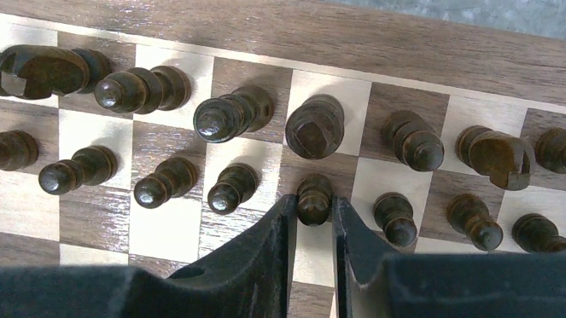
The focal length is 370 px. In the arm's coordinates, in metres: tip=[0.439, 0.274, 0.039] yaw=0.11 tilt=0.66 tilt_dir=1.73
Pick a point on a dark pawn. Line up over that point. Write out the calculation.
Dark pawn: at (9, 152)
Spot straight below the gripper: (315, 204)
Gap right in the image ~ -0.118 m
Gap up in the image ~ 0.021 m
Image right, in the arm's axes = (cos(yaw), sin(yaw)) = (cos(0.11), sin(0.11)) = (0.994, 0.110)
Image up, in the arm's axes = (-sin(yaw), cos(yaw)) = (-0.110, 0.994)
Move = gap right * image right + gap up * image up = -0.118 * (0.994, 0.110) + 0.021 * (-0.110, 0.994) = (-0.120, 0.008) m
New position = tip + move = (0.439, 0.274) + (-0.120, 0.008) = (0.319, 0.282) m
Distance to move = sqrt((-0.120)**2 + 0.008**2) = 0.120 m
Already lined up (within 0.02 m)? 0.120 >= 0.02, so no
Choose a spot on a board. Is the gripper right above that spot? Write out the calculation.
Board: at (520, 83)
Spot straight below the gripper: (315, 204)
Gap right in the image ~ 0.078 m
Gap up in the image ~ 0.048 m
Image right, in the arm's axes = (cos(yaw), sin(yaw)) = (cos(0.11), sin(0.11)) = (0.994, 0.110)
Image up, in the arm's axes = (-sin(yaw), cos(yaw)) = (-0.110, 0.994)
Move = gap right * image right + gap up * image up = 0.078 * (0.994, 0.110) + 0.048 * (-0.110, 0.994) = (0.072, 0.056) m
New position = tip + move = (0.439, 0.274) + (0.072, 0.056) = (0.511, 0.330) m
Distance to move = sqrt(0.072**2 + 0.056**2) = 0.091 m
Lined up (within 0.02 m)? 0.091 >= 0.02, so no
